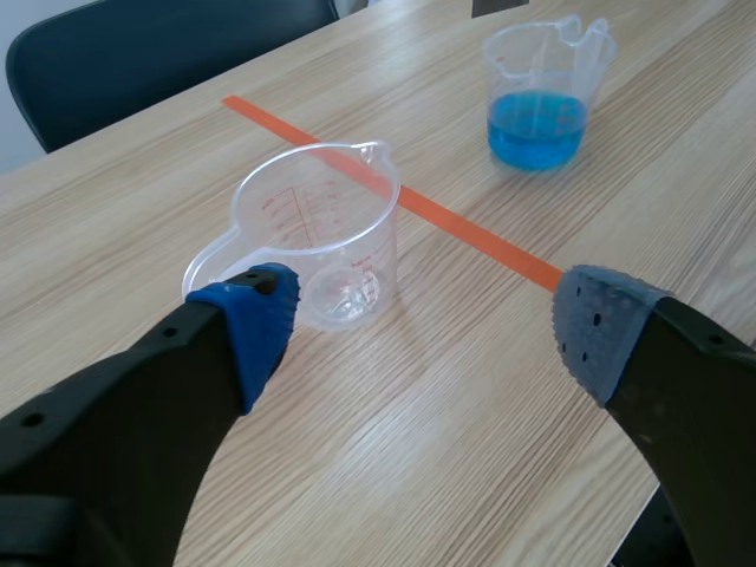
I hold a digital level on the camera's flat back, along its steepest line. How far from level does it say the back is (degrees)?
42°
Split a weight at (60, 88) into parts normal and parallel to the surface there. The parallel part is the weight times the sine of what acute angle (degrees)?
70°
